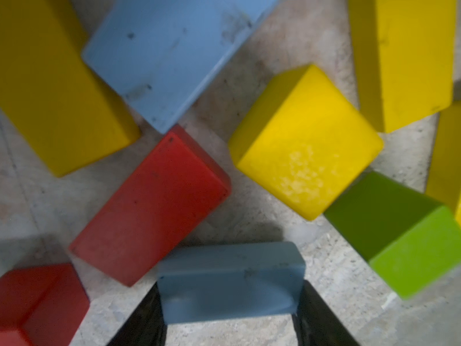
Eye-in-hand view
With the green cube at (400, 228) as reference, answer right or left: where is the blue building block at (220, 281) in the image?
left
To bring the green cube at (400, 228) to the red cube at (178, 185), should the robot move it toward the left or the right side of the image?
left
Up or down in the image: which way must the blue building block at (220, 281) move to reach the green cube at (400, 228)?
up
To land on the red cube at (178, 185), should the blue building block at (220, 281) move up or down on screen?
up
